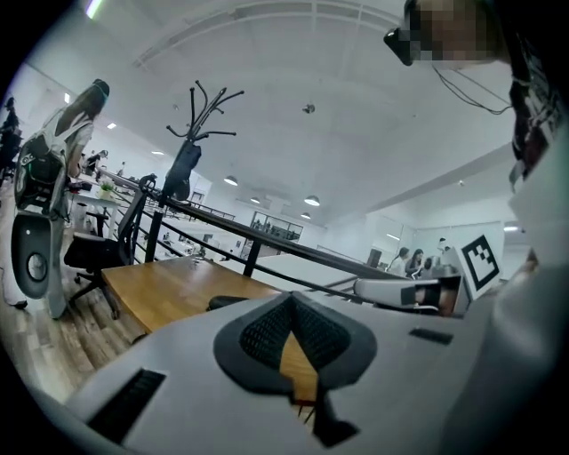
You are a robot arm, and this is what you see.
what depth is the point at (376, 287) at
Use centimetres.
13.6

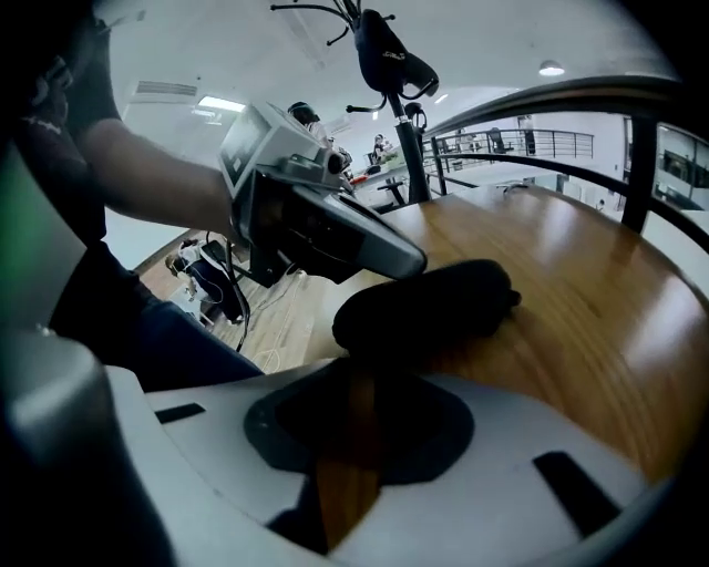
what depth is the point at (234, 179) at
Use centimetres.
8.7

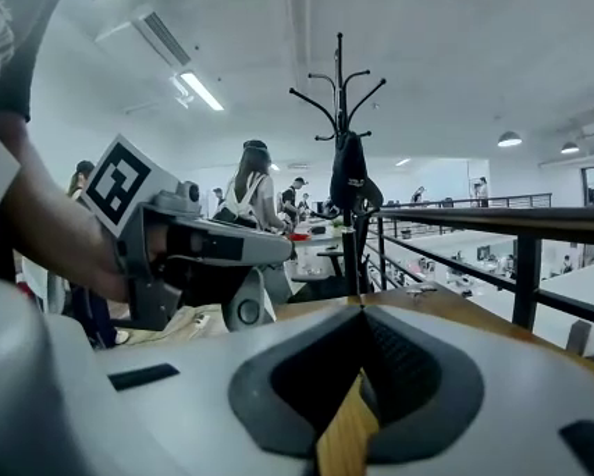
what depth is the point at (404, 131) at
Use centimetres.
367.3

